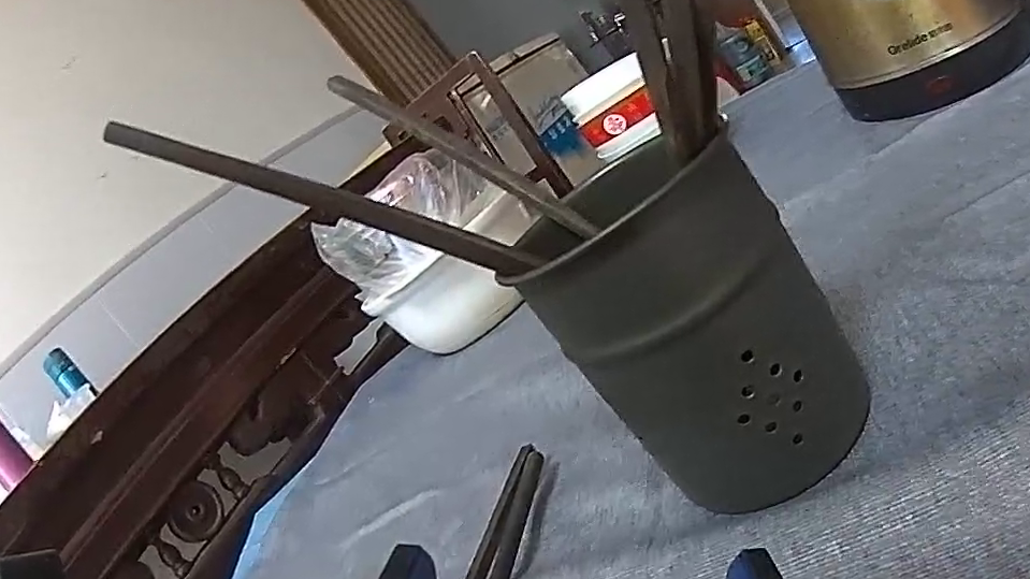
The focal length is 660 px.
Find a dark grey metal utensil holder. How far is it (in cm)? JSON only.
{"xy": [688, 313], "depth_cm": 15.9}
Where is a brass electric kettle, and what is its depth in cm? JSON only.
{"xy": [915, 8], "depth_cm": 29.3}
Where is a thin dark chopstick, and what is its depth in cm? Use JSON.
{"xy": [408, 220], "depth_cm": 17.5}
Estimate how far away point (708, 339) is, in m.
0.162
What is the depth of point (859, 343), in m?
0.220
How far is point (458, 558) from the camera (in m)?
0.288
